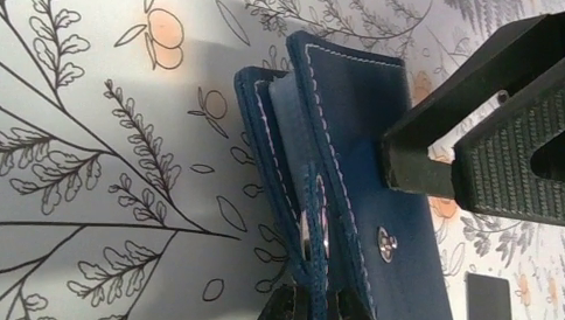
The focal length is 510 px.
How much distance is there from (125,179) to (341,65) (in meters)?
0.06

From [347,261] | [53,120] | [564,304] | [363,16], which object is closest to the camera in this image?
[53,120]

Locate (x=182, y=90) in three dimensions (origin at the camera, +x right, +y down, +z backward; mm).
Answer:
(-22, -15, -112)

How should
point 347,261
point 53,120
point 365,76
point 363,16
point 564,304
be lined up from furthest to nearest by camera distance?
1. point 564,304
2. point 363,16
3. point 365,76
4. point 347,261
5. point 53,120

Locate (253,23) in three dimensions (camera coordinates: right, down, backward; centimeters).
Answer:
(-0.7, -3.6, -13.3)

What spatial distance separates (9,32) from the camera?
0.284 ft

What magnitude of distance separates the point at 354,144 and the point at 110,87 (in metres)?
0.06

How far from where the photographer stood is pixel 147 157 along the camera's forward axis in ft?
0.34

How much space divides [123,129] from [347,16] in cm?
9.7

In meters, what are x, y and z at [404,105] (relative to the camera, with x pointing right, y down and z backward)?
(0.039, -0.017, -0.159)

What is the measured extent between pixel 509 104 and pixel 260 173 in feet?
0.19

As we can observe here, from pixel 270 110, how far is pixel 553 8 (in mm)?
437

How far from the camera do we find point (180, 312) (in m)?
0.10

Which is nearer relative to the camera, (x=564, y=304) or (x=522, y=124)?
(x=522, y=124)

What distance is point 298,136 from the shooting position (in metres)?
0.11

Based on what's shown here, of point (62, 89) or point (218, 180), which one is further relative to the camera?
point (218, 180)

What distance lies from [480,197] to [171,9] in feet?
0.26

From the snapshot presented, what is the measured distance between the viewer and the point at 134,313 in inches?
3.84

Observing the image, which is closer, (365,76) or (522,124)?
(522,124)

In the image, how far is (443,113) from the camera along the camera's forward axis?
5.55 inches

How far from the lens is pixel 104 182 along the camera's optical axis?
0.10 meters

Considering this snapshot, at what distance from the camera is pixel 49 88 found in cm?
9.0

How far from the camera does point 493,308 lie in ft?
0.76
